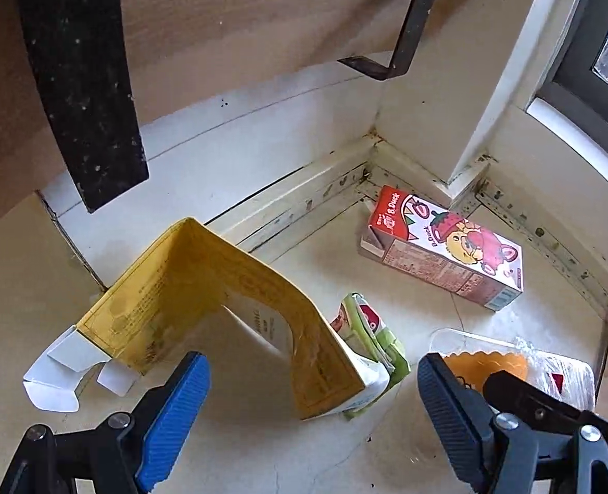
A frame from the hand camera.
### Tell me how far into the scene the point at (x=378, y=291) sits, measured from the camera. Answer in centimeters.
23.9 centimeters

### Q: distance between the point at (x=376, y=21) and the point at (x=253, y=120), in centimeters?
9.8 centimeters

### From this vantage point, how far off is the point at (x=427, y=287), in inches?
9.7 inches

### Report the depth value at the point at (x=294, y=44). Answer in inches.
5.0 inches

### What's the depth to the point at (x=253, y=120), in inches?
7.5 inches

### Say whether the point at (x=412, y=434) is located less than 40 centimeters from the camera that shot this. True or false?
True

